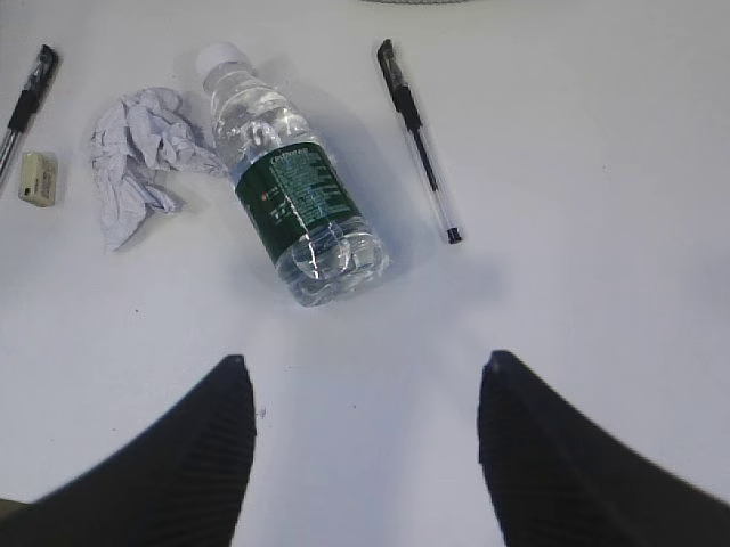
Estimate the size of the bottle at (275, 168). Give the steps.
True size ≈ 18.0 cm
Opposite edges: (203, 50), (350, 291)
Apparent size = √((350 − 203)² + (291 − 50)²) = 282 px
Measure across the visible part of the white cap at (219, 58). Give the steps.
True size ≈ 3.0 cm
Opposite edges: (196, 66), (241, 52)
Apparent size = √((241 − 196)² + (66 − 52)²) = 47 px
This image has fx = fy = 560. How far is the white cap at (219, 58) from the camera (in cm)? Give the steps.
Distance = focal length × true size ÷ apparent size = 560 × 3.0 ÷ 47 = 35.7 cm
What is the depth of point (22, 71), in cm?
41.8
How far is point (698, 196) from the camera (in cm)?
34.8
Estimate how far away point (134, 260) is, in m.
0.375
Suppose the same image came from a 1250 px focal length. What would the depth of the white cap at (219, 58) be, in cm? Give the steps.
Distance = focal length × true size ÷ apparent size = 1250 × 3.0 ÷ 47 = 79.8 cm
